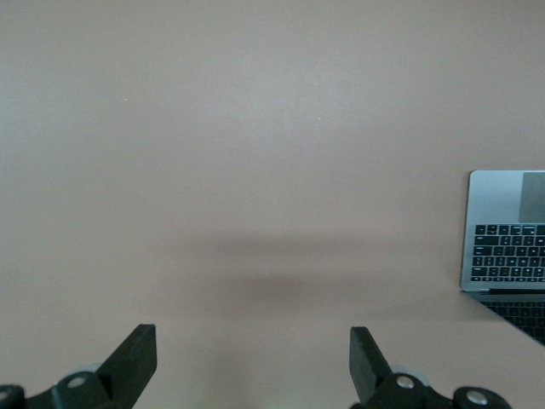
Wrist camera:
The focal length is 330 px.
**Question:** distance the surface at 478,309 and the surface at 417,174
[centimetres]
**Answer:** roughly 26.6 centimetres

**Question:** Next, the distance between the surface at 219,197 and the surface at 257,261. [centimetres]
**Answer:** 13.1 centimetres or so.

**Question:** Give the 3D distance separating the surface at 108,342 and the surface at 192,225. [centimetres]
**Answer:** Just about 28.8 centimetres.

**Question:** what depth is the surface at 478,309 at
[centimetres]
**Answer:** It's roughly 57.7 centimetres from the lens.

